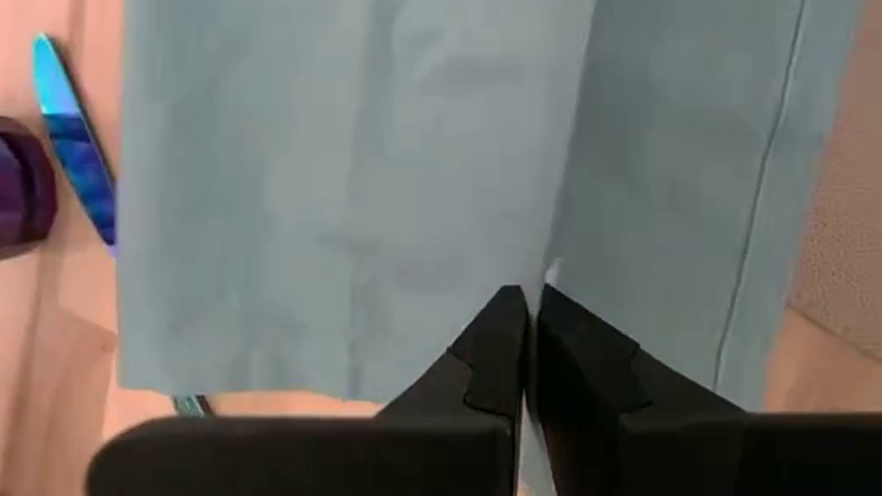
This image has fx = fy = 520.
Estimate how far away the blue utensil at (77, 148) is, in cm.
21.4
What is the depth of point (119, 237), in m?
0.208
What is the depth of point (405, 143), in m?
0.177
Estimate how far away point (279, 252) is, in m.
0.195
